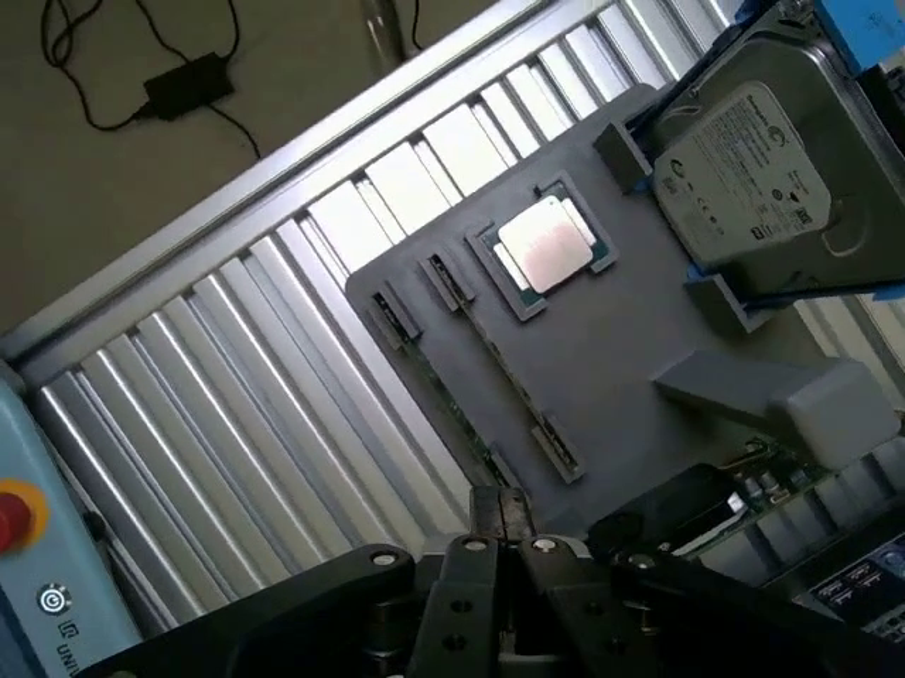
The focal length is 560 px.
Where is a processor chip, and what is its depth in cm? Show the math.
Position in the image: (547, 243)
Edges: (507, 269), (583, 220)
Size in the image = sqrt((583 - 507)^2 + (269 - 220)^2) = 90 px
Real size ≈ 4.9 cm
Distance = focal length * real size / size in the image = 560 * 4.9 / 90 = 30.5 cm
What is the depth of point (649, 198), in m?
0.308
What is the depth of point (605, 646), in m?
0.074
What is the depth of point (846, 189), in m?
0.182
